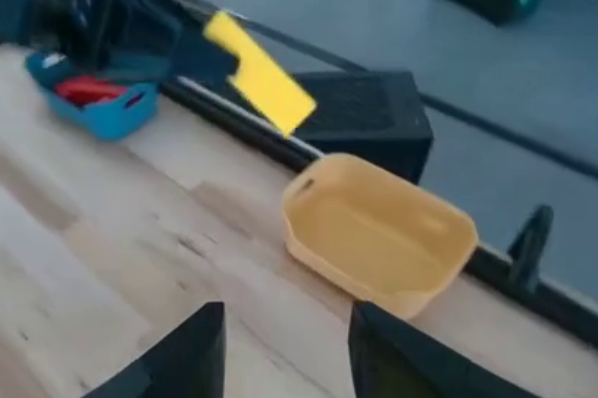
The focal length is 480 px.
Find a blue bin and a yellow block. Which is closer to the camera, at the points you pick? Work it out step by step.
Blue bin: at (110, 119), depth ≈ 54.1 cm
Yellow block: at (260, 80), depth ≈ 28.5 cm
Compare the depths: 28.5 < 54.1
Closer to the camera: yellow block
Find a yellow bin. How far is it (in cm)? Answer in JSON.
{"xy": [378, 234], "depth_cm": 45.9}
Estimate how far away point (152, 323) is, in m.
0.411
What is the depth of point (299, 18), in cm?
259.4
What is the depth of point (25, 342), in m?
0.402
